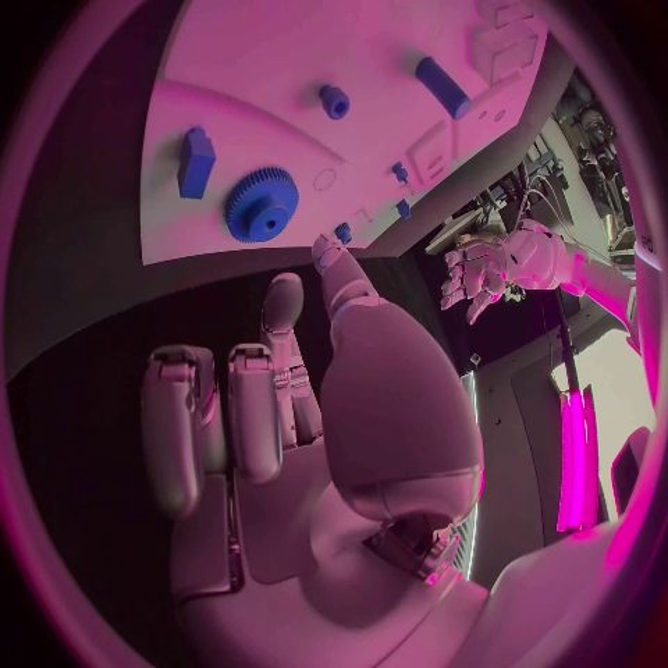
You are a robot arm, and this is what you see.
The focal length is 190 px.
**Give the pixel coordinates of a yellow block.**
Yellow block not visible

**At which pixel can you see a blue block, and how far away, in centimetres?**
column 196, row 159, 5.6 cm

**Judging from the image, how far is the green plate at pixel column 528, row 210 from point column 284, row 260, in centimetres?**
No green plate visible

